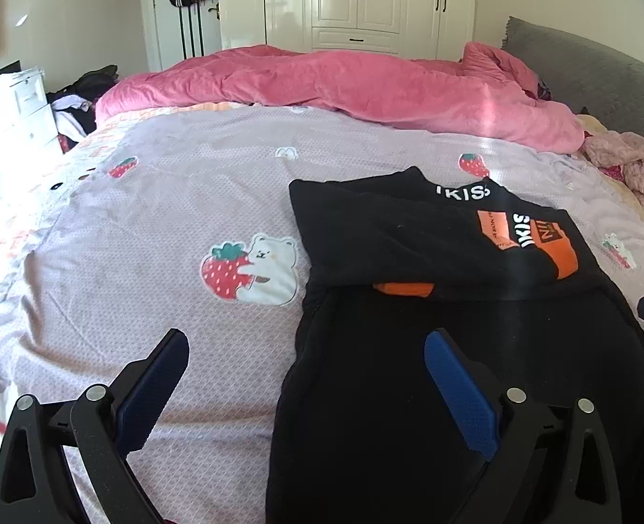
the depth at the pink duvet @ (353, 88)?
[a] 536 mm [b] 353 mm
[a] 536 mm
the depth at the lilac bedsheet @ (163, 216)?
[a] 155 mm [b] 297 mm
[b] 297 mm
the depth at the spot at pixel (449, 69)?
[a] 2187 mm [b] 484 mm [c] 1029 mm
[c] 1029 mm
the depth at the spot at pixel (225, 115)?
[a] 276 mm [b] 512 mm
[b] 512 mm
